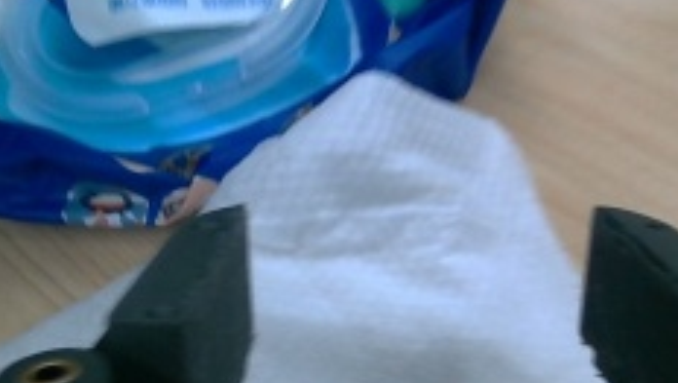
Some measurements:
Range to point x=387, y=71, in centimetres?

Estimated at 16.5 cm.

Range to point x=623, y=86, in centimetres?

Estimated at 20.0 cm.

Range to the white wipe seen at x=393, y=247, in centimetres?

Estimated at 15.5 cm.

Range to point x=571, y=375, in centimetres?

Estimated at 13.8 cm.

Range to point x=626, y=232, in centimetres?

Estimated at 8.8 cm.

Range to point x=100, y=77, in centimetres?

Estimated at 18.4 cm.

